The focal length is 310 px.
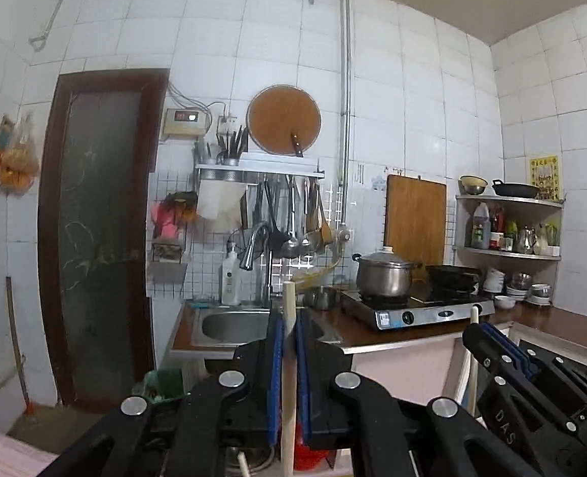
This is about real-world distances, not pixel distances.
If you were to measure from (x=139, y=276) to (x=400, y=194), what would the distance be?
4.720 feet

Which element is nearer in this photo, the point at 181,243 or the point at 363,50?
the point at 181,243

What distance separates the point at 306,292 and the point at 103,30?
182.1 centimetres

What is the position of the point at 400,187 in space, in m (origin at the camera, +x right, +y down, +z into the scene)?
(0.596, -0.283, 1.662)

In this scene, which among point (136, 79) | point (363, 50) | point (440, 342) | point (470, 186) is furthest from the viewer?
point (470, 186)

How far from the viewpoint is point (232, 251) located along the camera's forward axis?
4.642 feet

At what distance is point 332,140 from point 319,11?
2.734 feet

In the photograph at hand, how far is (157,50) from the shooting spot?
4.270 ft

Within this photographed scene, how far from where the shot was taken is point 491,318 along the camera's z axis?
1.307 metres

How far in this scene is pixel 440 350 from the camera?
1.201 meters

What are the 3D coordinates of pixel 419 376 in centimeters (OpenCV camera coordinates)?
(54.8, 59.5, 118.3)

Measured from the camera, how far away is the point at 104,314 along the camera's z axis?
1.359 meters

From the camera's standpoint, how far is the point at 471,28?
5.580 ft

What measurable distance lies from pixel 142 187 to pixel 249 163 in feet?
1.740

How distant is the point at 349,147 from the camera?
62.24 inches

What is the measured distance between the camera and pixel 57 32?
1117 millimetres

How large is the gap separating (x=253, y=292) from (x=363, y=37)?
1593mm

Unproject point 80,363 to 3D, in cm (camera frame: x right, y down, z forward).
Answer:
(-118.0, 69.1, 133.8)

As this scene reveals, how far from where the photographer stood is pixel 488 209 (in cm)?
165.1

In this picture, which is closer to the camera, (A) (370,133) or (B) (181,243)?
(B) (181,243)

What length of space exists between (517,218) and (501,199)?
0.291 meters

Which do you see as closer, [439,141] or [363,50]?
[363,50]

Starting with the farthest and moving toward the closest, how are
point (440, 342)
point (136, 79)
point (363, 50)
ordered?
1. point (363, 50)
2. point (136, 79)
3. point (440, 342)
